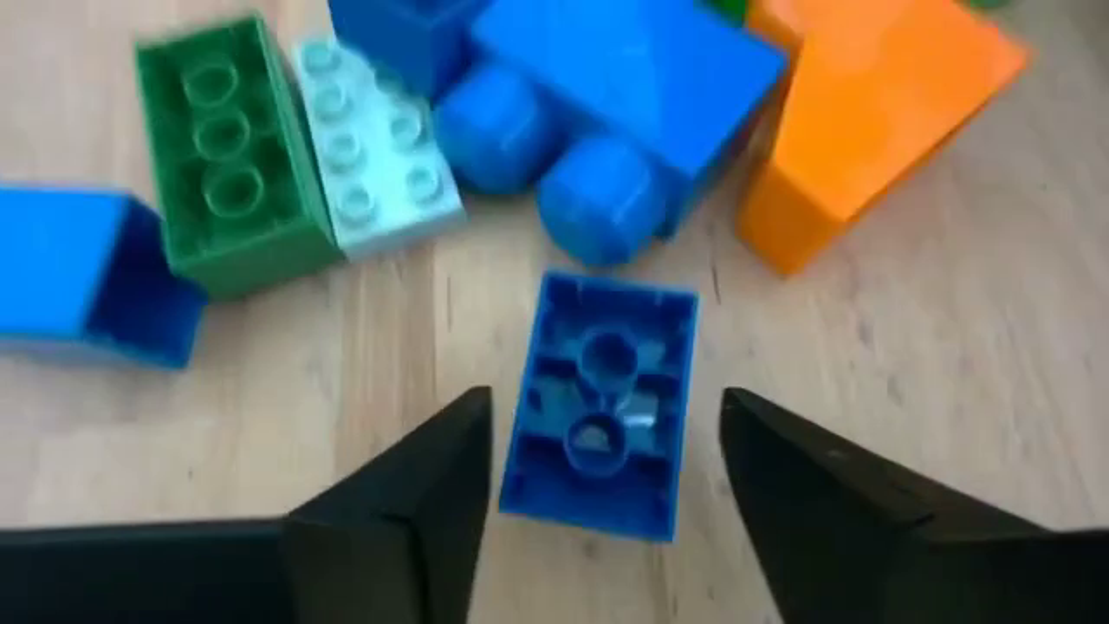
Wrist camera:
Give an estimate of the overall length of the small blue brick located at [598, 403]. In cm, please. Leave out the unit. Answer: 4.3
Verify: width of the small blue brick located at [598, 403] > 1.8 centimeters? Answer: Yes.
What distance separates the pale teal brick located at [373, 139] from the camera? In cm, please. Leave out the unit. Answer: 14.0
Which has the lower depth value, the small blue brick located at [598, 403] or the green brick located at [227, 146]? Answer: small blue brick
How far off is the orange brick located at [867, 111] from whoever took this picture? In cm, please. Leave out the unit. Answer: 11.4
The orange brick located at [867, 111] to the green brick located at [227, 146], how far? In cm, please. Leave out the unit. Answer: 14.5
